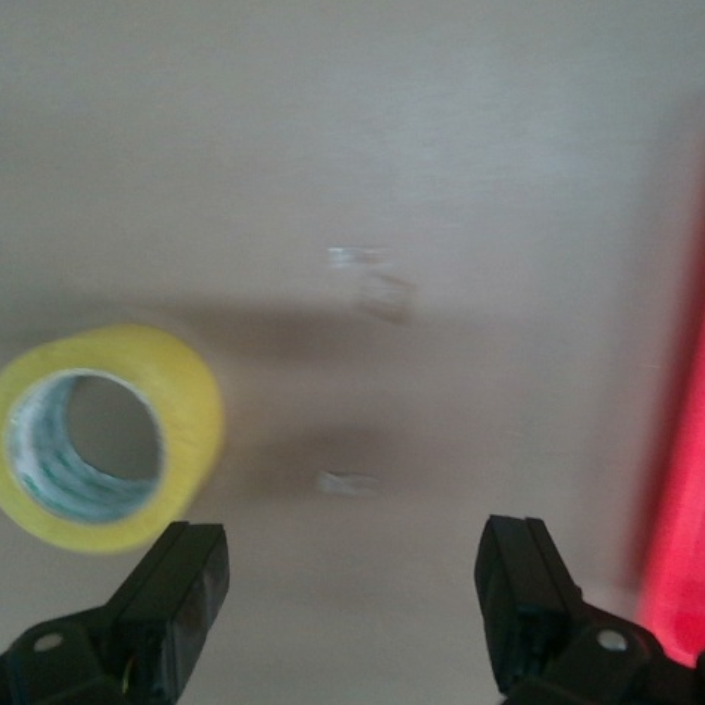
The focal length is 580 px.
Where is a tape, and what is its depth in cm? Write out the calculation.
Pixel: (67, 503)
Edge pixels: (71, 338), (134, 546)
Size in pixels = √((134 − 71)² + (546 − 338)²) = 217 px
Real size ≈ 10.8 cm
Depth = focal length × real size ÷ size in pixels = 580 × 10.8 ÷ 217 = 28.9 cm
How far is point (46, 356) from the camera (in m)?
0.26
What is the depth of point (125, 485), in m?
0.33
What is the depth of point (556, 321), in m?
0.32
